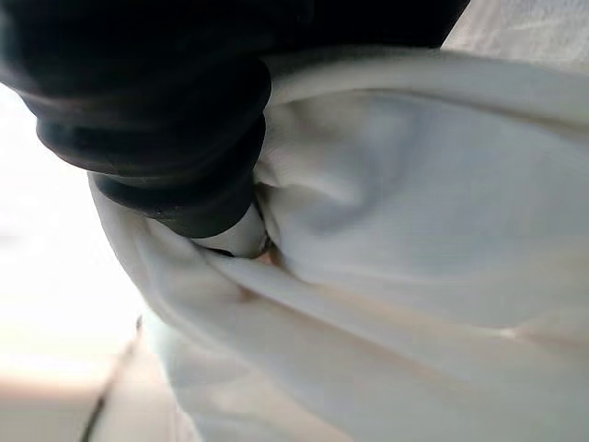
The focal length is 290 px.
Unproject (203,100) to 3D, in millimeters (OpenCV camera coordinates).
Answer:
(-20, -35, 77)

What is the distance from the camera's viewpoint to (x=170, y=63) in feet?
0.211

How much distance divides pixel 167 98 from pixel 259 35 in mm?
28

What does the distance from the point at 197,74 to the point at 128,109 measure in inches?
0.74

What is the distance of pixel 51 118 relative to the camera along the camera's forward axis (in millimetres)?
75

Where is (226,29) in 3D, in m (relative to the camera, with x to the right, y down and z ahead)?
(-0.012, -0.047, 0.066)

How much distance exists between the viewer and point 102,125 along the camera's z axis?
0.248 feet

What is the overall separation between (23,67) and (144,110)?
0.024m

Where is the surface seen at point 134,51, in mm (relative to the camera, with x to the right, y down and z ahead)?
(-30, -37, 59)

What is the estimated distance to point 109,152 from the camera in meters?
0.079

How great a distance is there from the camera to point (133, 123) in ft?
0.245

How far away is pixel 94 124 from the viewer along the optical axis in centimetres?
7.6

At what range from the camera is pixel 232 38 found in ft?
0.225

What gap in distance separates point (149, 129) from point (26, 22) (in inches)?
1.15

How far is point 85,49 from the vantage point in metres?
0.057

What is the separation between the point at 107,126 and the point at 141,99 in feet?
0.047

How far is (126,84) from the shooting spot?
0.064 metres
